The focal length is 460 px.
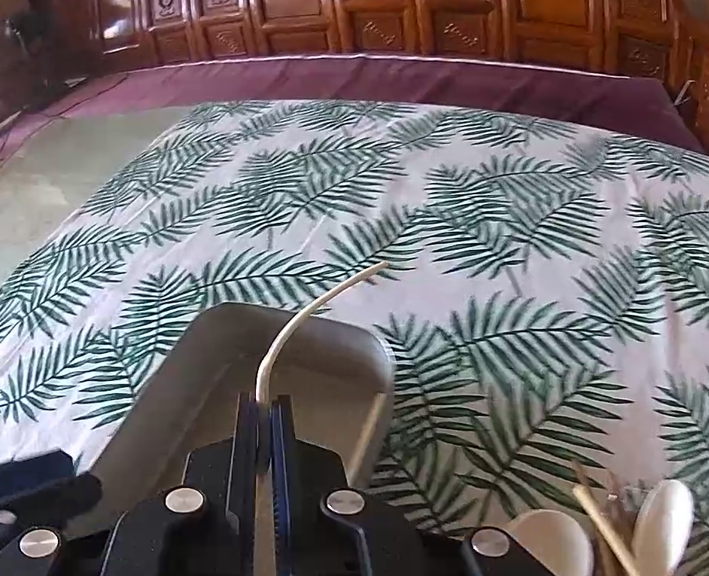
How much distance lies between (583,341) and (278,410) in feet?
0.816

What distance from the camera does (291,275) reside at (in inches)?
13.96

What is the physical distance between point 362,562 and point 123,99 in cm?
136.5

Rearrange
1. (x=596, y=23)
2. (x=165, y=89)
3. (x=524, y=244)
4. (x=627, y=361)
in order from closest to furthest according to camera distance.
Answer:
(x=627, y=361) → (x=524, y=244) → (x=596, y=23) → (x=165, y=89)

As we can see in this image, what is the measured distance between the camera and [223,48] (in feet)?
4.085

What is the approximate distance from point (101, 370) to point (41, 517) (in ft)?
0.635

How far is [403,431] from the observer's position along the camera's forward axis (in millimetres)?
255

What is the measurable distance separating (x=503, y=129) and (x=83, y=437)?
20.14 inches

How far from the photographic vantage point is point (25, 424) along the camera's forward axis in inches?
10.36

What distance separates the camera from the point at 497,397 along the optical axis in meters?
0.263

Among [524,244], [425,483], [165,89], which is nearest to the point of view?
[425,483]

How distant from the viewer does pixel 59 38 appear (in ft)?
4.470

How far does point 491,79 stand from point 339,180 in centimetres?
64.7

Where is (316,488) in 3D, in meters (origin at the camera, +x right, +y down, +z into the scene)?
(-0.006, 0.039, 0.085)

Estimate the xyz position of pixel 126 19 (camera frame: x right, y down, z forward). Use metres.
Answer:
(-0.752, -0.960, 1.286)

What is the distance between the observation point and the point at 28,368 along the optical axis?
0.990 feet

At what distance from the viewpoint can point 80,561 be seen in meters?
0.059

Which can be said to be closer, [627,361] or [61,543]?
[61,543]

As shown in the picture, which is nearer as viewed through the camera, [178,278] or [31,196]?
[178,278]

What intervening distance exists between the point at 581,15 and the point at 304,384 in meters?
1.101

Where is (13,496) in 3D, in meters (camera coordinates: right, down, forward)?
(-0.117, 0.076, 0.119)

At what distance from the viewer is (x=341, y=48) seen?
1140 mm

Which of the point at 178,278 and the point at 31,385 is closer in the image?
the point at 31,385
